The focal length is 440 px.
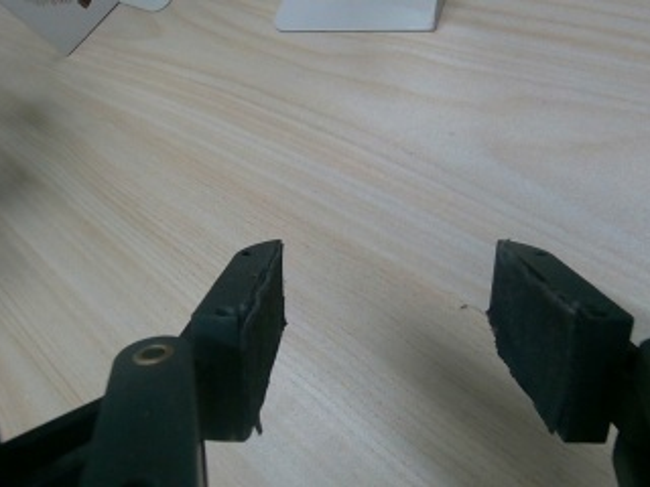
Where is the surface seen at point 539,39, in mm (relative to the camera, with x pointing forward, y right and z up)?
(161, 81, 77)

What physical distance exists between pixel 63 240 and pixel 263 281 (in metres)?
0.17

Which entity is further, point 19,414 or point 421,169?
point 19,414

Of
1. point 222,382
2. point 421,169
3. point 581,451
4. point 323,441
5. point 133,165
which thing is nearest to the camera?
point 222,382

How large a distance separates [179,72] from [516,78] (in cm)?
16.7

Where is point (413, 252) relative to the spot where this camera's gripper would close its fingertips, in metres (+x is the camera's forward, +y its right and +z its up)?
(0.038, 0.015, 0.003)

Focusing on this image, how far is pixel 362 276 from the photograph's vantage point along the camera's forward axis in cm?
15.4

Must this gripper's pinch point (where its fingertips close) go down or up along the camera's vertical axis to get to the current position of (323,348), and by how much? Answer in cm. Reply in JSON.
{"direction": "down", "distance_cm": 2.9}

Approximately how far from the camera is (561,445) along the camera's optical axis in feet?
0.38

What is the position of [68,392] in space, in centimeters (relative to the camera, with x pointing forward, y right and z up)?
(18.5, -10.4, -6.1)

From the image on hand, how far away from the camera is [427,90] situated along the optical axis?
0.17m

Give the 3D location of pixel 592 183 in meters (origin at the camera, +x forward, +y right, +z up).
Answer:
(0.135, 0.085, 0.019)

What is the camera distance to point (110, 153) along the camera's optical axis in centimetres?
23.0

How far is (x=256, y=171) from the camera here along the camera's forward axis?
0.621ft

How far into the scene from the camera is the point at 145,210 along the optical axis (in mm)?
206

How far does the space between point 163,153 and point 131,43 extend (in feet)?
0.30

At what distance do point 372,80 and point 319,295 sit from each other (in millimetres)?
93

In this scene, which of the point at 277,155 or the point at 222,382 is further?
the point at 277,155

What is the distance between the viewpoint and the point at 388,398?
0.446ft

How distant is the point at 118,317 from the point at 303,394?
92mm

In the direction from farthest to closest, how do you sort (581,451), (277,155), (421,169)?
(277,155) > (421,169) > (581,451)

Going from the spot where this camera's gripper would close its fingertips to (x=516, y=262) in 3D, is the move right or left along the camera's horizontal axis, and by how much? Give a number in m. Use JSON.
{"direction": "right", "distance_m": 0.021}

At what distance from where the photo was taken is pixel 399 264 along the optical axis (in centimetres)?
15.0

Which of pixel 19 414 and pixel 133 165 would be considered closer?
pixel 19 414

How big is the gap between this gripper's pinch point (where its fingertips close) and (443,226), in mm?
47

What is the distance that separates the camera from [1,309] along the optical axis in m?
0.22
